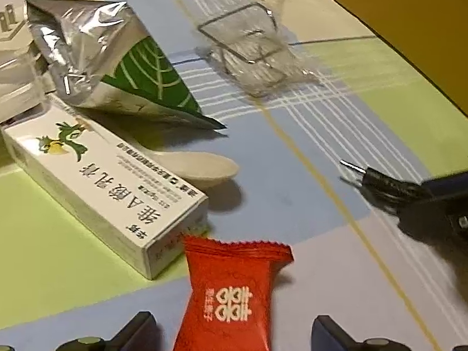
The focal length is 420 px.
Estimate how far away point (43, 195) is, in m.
0.20
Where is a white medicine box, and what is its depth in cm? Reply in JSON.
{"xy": [103, 185], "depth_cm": 17.8}
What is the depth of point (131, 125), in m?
0.24
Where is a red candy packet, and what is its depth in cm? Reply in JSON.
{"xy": [231, 319], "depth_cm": 14.8}
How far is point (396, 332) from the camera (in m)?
0.17
